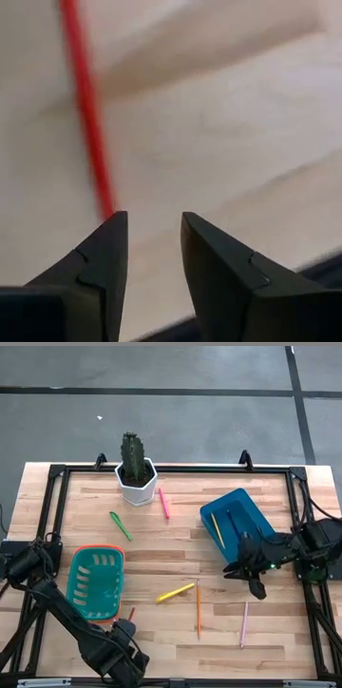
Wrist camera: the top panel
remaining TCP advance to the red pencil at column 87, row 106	3.1 cm
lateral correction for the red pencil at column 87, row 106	2.8 cm left
